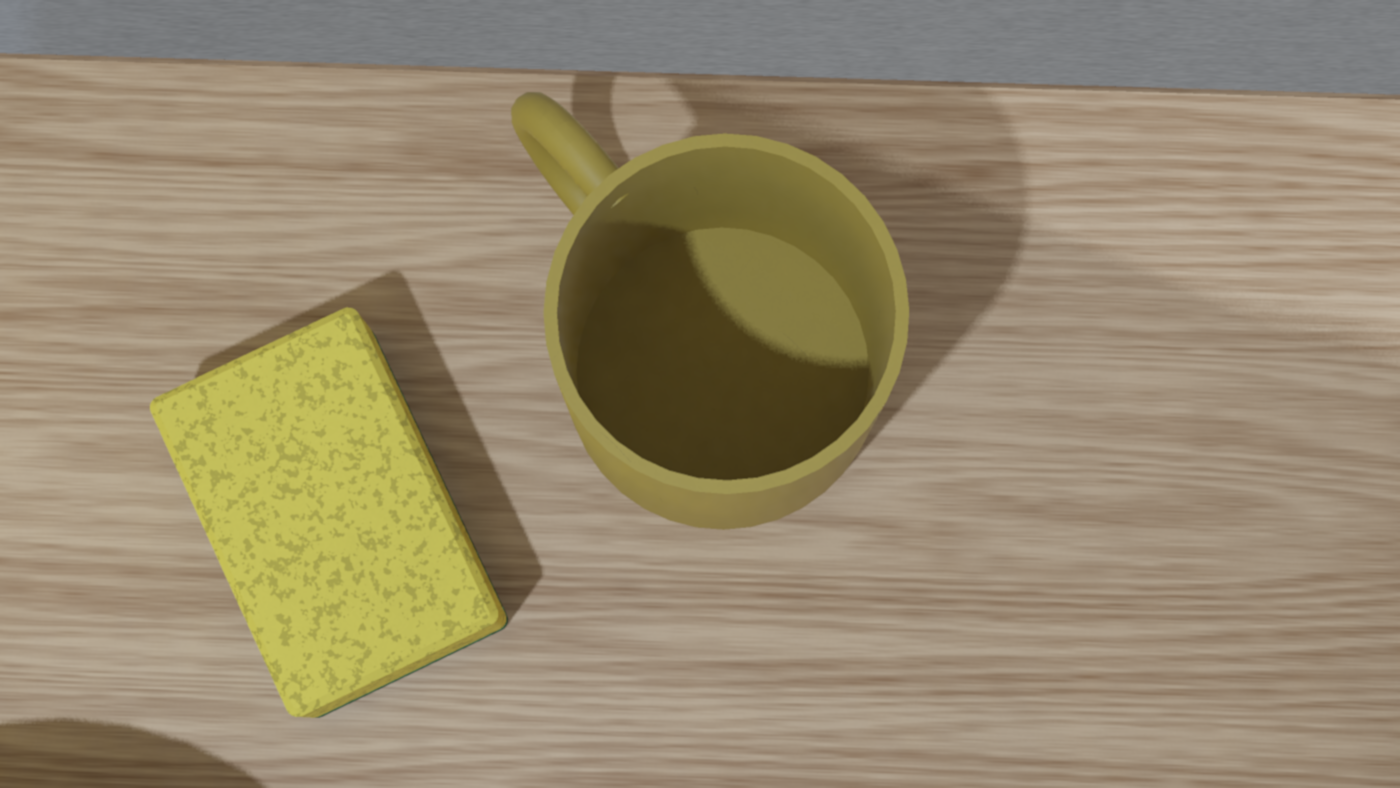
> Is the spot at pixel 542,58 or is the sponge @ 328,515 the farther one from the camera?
The spot at pixel 542,58
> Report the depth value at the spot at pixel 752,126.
650 mm
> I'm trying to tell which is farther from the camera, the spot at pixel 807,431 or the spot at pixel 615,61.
The spot at pixel 615,61
